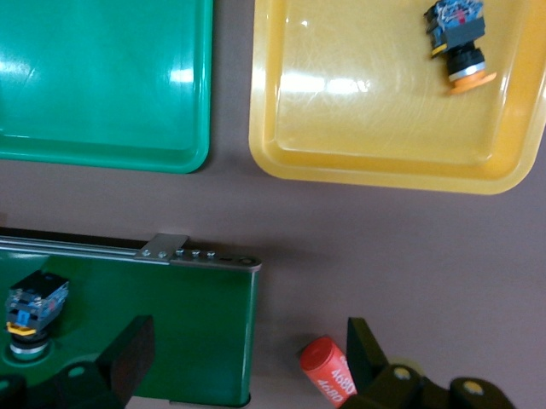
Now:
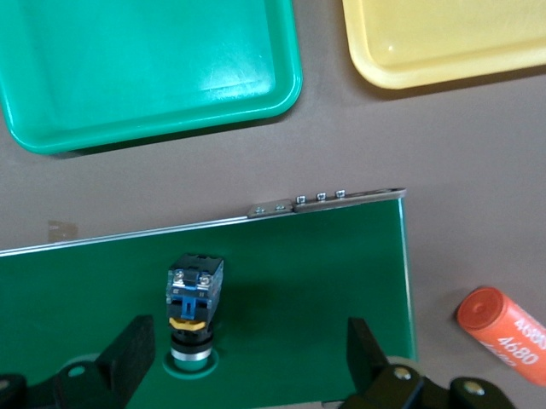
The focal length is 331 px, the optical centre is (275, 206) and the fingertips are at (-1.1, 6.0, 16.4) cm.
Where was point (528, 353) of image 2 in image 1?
[336, 394]
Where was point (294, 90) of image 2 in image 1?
[198, 159]
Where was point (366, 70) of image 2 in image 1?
[258, 157]
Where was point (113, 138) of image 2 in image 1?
[39, 158]
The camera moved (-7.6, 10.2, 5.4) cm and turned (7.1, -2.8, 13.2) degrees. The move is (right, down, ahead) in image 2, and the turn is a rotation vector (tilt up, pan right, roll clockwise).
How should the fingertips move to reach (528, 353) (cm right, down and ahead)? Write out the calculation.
Same point in image 1: (336, 394)
Lens distortion: small
Without the rotation = (336, 394) rotated by (-7.1, 2.8, -13.2) degrees = (409, 432)
Shift in x = 409 - 528 = -119 px
Pixels from centre = 409 - 275 = 134 px
Depth = (focal length * move right - pixels from centre * move ahead) / shift = (331 * (-7.6) - 134 * 5.4) / (-119) = (-2515.6 - 723.6) / (-119) = -3239.2 / (-119) = 27.2 cm
Right of the camera ≈ 21.0 cm
Down from the camera ≈ 12.2 cm
Offset = (right, down, depth) - fingertips = (21.0, 12.2, 27.2) - (-1.1, 6.0, 16.4) = (22.1, 6.2, 10.8) cm
Is that point where the fingertips would close? no
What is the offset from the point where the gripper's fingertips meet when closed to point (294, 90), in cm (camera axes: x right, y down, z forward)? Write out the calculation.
Same point in image 1: (198, 159)
Lens distortion: small
Without the rotation = (198, 159) rotated by (-7.1, 2.8, -13.2) degrees = (211, 217)
Shift in y = 217 - 90 = 127 px
Pixels from centre = 217 - 206 = 11 px
Depth = (focal length * move down - pixels from centre * move ahead) / shift = (331 * 10.2 - 11 * 5.4) / 127 = (3376.2 - 59.4) / 127 = 3316.8 / 127 = 26.1 cm
Right of the camera = (x - centre x) * depth / focal length = (294 - 275) * 26.1 / 331 = 1.5 cm
Down from the camera = (y - centre y) * depth / focal length = (90 - 206) * 26.1 / 331 = -9.1 cm
Offset = (right, down, depth) - fingertips = (1.5, -9.1, 26.1) - (-1.1, 6.0, 16.4) = (2.6, -15.1, 9.7) cm
Is that point where the fingertips would close? no
